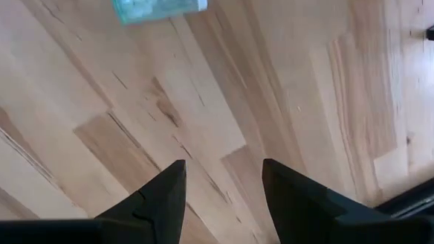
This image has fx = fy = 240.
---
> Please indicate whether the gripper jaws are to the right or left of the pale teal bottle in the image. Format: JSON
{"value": "right"}
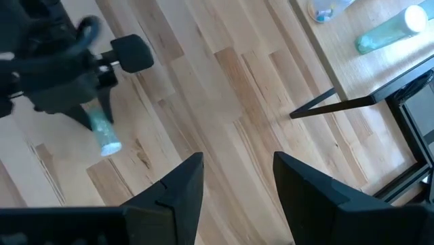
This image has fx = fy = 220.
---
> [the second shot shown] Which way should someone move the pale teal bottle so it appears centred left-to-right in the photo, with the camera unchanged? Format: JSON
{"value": "left"}
